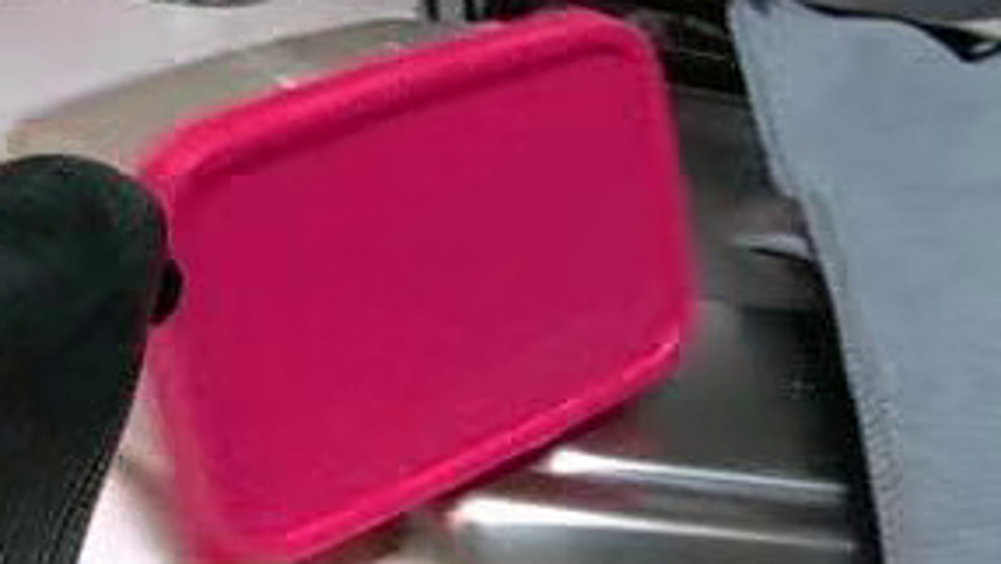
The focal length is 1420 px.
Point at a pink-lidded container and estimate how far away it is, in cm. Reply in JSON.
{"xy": [428, 243], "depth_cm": 20.7}
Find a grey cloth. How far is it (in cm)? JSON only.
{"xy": [943, 173], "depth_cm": 29.4}
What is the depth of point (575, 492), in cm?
22.3
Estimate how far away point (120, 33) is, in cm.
49.0
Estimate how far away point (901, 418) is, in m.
0.219
